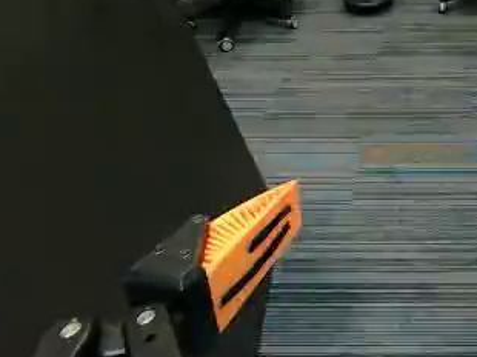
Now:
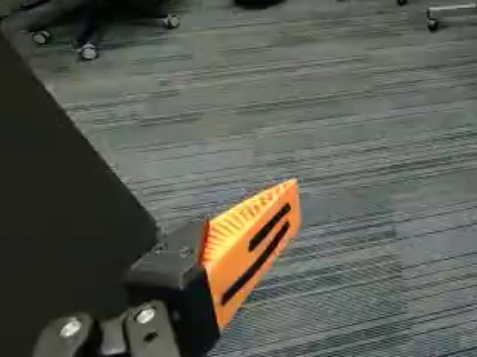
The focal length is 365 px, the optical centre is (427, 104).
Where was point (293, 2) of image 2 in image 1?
[397, 12]
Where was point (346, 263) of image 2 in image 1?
[440, 283]
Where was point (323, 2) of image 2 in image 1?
[426, 14]
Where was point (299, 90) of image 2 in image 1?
[401, 102]
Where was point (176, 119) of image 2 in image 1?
[294, 116]
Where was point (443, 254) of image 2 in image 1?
out of view
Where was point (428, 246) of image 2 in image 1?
out of view
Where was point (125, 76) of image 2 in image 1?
[253, 70]
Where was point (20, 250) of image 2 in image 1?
hidden
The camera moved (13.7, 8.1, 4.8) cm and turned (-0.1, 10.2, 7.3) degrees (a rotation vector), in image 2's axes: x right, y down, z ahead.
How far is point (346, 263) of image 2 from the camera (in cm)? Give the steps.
In image 1: (440, 283)
Lens distortion: small
With the camera's turn undone = (440, 283) rotated by (0.1, -10.2, -7.3) degrees = (398, 284)
Parallax in x = 398 - 346 = 52 px
Pixels from centre = 398 - 427 = -29 px
Depth = (focal length * move right - pixels from centre * move ahead) / parallax = (365 * 13.7 - (-29) * 4.8) / 52 = (5000.5 - (-139.2)) / 52 = 5139.7 / 52 = 98.8 cm
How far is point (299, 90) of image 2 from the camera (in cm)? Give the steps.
In image 1: (401, 102)
Lens distortion: small
With the camera's turn undone = (401, 102) rotated by (0.1, -10.2, -7.3) degrees = (334, 109)
Parallax in x = 334 - 299 = 35 px
Pixels from centre = 334 - 427 = -93 px
Depth = (focal length * move right - pixels from centre * move ahead) / parallax = (365 * 13.7 - (-93) * 4.8) / 35 = (5000.5 - (-446.4)) / 35 = 5446.9 / 35 = 155.6 cm
